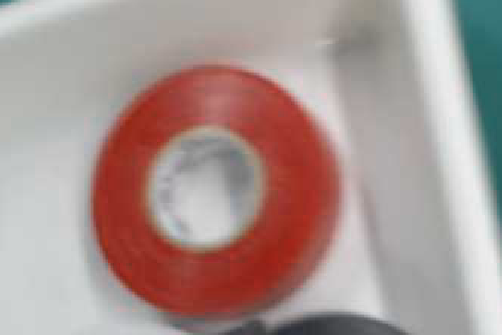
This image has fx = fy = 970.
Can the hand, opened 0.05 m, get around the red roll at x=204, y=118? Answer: no
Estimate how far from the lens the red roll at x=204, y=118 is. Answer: 277 mm
